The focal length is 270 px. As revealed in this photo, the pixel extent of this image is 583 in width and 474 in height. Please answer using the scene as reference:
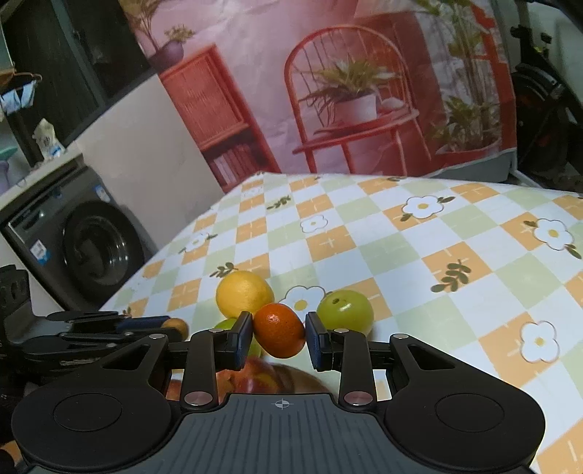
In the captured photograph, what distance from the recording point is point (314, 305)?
10.76 inches

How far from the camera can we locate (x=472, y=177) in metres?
0.876

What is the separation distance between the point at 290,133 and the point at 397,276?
0.704 metres

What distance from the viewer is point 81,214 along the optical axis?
960 millimetres

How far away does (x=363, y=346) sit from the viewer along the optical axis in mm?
84

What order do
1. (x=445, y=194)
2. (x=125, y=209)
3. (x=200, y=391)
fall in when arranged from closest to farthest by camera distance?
(x=200, y=391) → (x=445, y=194) → (x=125, y=209)

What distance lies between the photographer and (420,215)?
31.0 centimetres

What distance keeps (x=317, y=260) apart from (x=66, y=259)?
100.0cm

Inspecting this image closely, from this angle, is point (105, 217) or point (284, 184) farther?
point (105, 217)

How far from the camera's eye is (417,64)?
0.652 m

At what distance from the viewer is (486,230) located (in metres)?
0.239

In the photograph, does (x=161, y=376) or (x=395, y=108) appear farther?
(x=395, y=108)

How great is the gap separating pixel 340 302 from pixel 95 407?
187 mm

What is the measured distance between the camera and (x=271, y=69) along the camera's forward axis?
688 millimetres

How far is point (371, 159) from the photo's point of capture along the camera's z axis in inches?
34.04

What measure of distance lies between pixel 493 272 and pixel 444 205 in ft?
0.433

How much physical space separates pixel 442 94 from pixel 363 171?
431 millimetres

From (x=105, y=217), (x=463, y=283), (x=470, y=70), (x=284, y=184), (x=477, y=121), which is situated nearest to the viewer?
(x=463, y=283)

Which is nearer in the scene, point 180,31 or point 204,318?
point 204,318

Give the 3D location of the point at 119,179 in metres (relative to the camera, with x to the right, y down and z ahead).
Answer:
(-0.808, -0.381, 1.177)

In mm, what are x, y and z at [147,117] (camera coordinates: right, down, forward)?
(-600, -625, 1021)

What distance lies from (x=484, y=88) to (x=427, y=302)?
1.024m

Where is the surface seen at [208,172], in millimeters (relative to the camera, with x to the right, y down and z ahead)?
(-325, -381, 1189)
